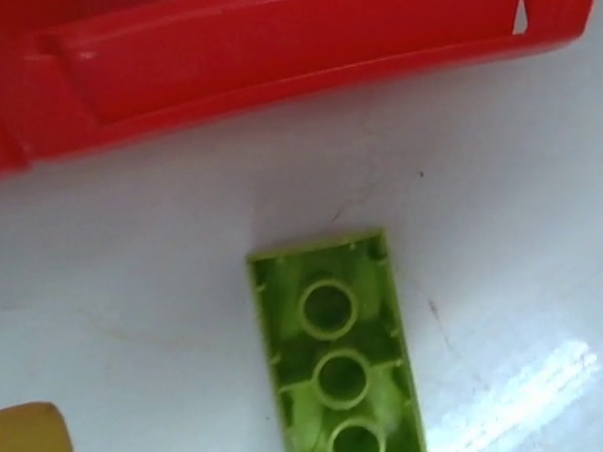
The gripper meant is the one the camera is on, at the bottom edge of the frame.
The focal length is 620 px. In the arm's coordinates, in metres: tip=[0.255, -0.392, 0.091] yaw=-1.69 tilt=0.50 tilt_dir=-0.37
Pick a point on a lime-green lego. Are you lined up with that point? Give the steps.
Lime-green lego: pixel (339, 377)
Going straight down, the gripper lands at: (333, 362)
Gap right in the picture: about 0.001 m
Gap up in the picture: about -0.003 m
Picture right, in the arm's axes = (cos(yaw), sin(yaw)) = (cos(-1.69), sin(-1.69)) = (-0.119, -0.993)
Picture up, in the arm's axes = (-sin(yaw), cos(yaw)) = (0.993, -0.119)
Move = gap right * picture right + gap up * picture up = 0.001 * (-0.119, -0.993) + (-0.003) * (0.993, -0.119) = (-0.003, -0.001) m
Target = tip + move = (0.255, -0.392) + (-0.003, -0.001) = (0.252, -0.393) m
Distance to move = sqrt((-0.003)^2 + (-0.001)^2) = 0.003 m
Lined up (within 0.02 m)? 0.003 < 0.02, so yes
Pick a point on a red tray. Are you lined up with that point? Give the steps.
Red tray: pixel (274, 46)
Going straight down, the gripper lands at: (333, 362)
Gap right in the picture: about -0.012 m
Gap up in the picture: about 0.067 m
Picture right, in the arm's axes = (cos(yaw), sin(yaw)) = (cos(-1.69), sin(-1.69)) = (-0.119, -0.993)
Picture up, in the arm's axes = (-sin(yaw), cos(yaw)) = (0.993, -0.119)
Move = gap right * picture right + gap up * picture up = -0.012 * (-0.119, -0.993) + 0.067 * (0.993, -0.119) = (0.068, 0.004) m
Target = tip + move = (0.255, -0.392) + (0.068, 0.004) = (0.323, -0.388) m
Distance to move = sqrt(0.068^2 + 0.004^2) = 0.068 m
Lined up (within 0.02 m)? 0.068 >= 0.02, so no
